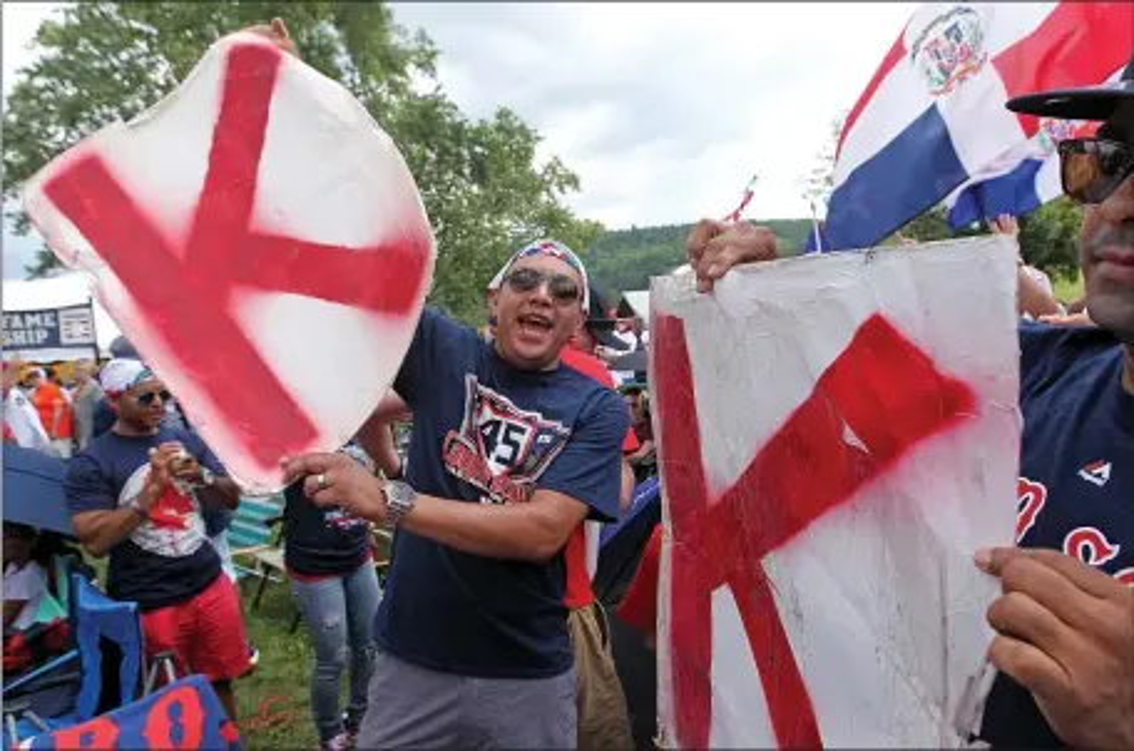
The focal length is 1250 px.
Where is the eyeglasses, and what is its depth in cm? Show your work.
Location: (550, 279)
Edge pixels: (508, 274), (578, 292)
Apparent size = √((578 − 508)² + (292 − 274)²) = 72 px
Physical size ≈ 15.2 cm
Depth = focal length × physical size ÷ apparent size = 1250 × 15.2 ÷ 72 = 263.9 cm
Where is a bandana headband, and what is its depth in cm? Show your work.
Location: (545, 252)
Edge pixels: (508, 259), (585, 267)
Apparent size = √((585 − 508)² + (267 − 259)²) = 77 px
Physical size ≈ 17.0 cm
Depth = focal length × physical size ÷ apparent size = 1250 × 17.0 ÷ 77 = 276.0 cm
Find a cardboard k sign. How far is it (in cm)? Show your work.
Location: (249, 252)
Edge pixels: (170, 98), (344, 441)
Apparent size = √((344 − 170)² + (441 − 98)²) = 385 px
Physical size ≈ 61.7 cm
Depth = focal length × physical size ÷ apparent size = 1250 × 61.7 ÷ 385 = 200.3 cm
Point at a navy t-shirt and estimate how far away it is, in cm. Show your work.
Location: (493, 466)
Edge pixels: (473, 675), (493, 346)
Apparent size = √((493 − 473)² + (675 − 346)²) = 330 px
Physical size ≈ 67.1 cm
Depth = focal length × physical size ÷ apparent size = 1250 × 67.1 ÷ 330 = 254.2 cm
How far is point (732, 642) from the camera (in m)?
1.76
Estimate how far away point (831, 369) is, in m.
1.68
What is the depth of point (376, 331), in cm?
203.9
